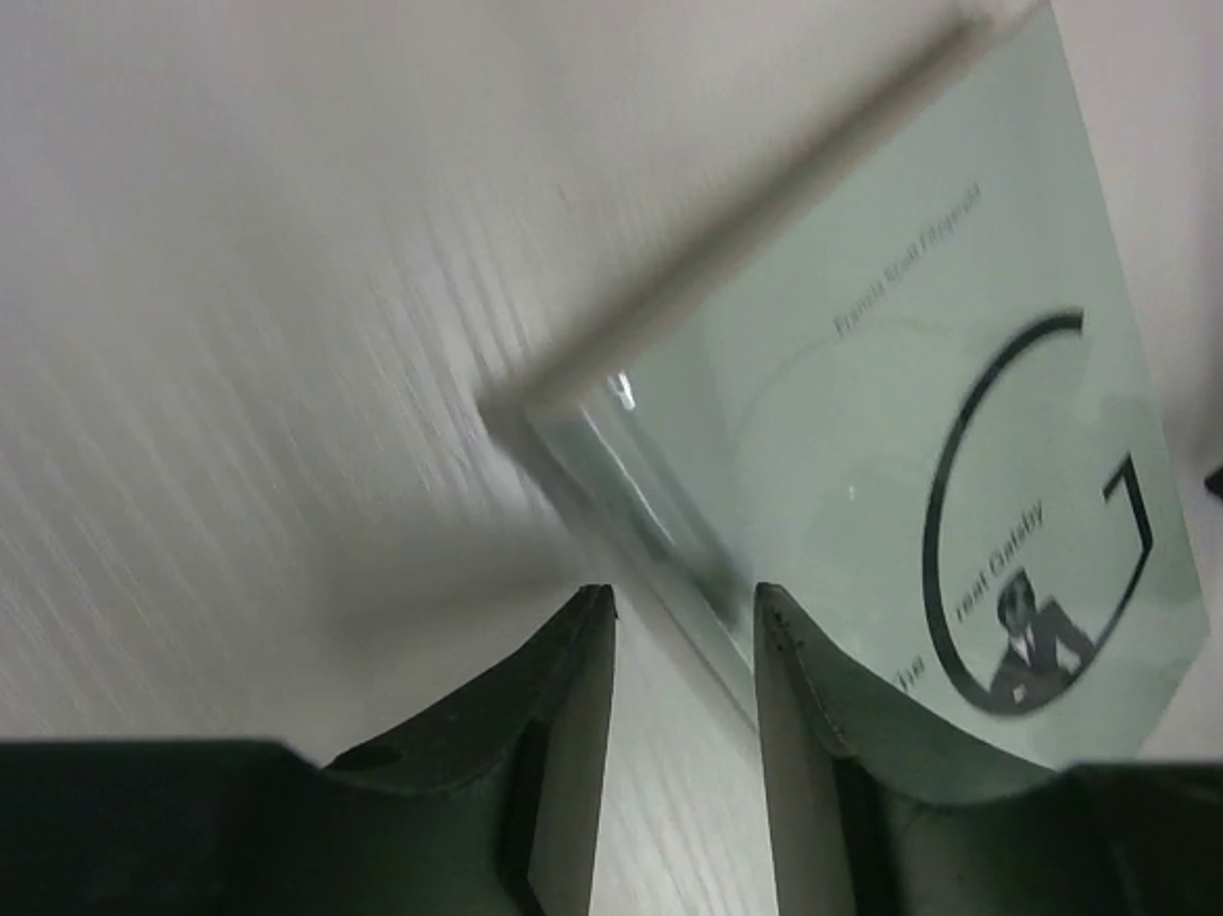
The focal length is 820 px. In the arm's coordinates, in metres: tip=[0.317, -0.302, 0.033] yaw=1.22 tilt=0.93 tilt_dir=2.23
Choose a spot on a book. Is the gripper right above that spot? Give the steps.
Book: at (877, 405)
Going straight down, the gripper lands at: (659, 599)
Gap right in the picture ≈ 0.046 m
Gap up in the picture ≈ 0.036 m
Picture right, in the arm's axes = (cos(yaw), sin(yaw)) = (cos(1.22), sin(1.22)) = (0.344, 0.939)
Picture up, in the arm's axes = (-sin(yaw), cos(yaw)) = (-0.939, 0.344)
Move = gap right * picture right + gap up * picture up = 0.046 * (0.344, 0.939) + 0.036 * (-0.939, 0.344) = (-0.018, 0.056) m
Goal = tip + move = (0.317, -0.302) + (-0.018, 0.056) = (0.299, -0.246) m
Distance to move = sqrt((-0.018)^2 + 0.056^2) = 0.059 m
Lined up (within 0.02 m)? 0.059 >= 0.02, so no
